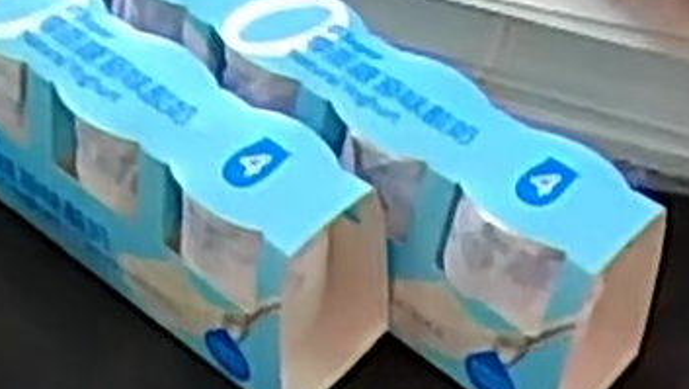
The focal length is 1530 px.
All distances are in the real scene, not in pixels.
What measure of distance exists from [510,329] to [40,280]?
0.20m

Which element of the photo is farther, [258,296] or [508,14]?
[508,14]

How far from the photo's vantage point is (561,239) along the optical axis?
54.7 cm

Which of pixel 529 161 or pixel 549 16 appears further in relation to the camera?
pixel 549 16

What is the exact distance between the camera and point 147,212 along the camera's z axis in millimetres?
588

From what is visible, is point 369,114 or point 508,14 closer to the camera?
point 369,114

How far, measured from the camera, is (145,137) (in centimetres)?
56.9

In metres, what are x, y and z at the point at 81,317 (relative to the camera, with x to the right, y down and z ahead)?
(-0.108, 0.050, 0.632)

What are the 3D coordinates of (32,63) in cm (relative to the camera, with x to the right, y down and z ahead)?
(-12.2, -5.1, 59.9)

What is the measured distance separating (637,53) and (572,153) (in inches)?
5.00

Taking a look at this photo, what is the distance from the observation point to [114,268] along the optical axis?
63.0 cm

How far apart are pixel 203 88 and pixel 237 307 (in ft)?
0.28

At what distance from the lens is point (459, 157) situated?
1.854 ft

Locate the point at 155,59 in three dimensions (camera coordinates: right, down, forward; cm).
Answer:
(-7.4, -5.3, 60.1)

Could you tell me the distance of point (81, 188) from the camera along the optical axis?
0.61 metres

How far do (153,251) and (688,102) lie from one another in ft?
0.83

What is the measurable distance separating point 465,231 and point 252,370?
0.10 m

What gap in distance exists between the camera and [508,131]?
1.895 ft

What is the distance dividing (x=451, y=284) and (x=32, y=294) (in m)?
0.18

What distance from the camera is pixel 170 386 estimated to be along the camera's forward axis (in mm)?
607

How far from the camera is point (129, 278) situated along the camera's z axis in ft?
2.05
